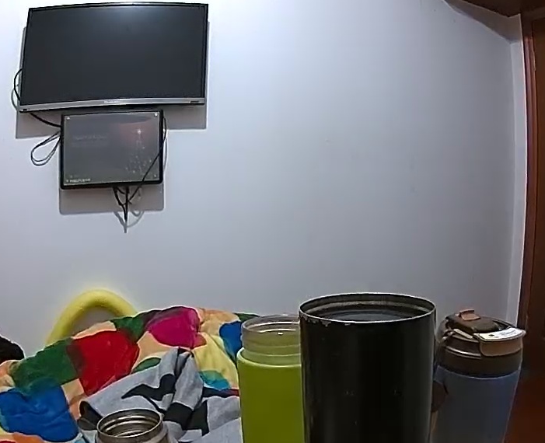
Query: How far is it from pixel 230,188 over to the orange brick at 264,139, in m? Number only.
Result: no orange brick visible
Query: Can you see a blue lidded tumbler?
Result: yes
Query: Where in the image can you see a green bottle?
Result: 271,437
Query: Find a colourful quilt and give the pixel.
Result: 46,414
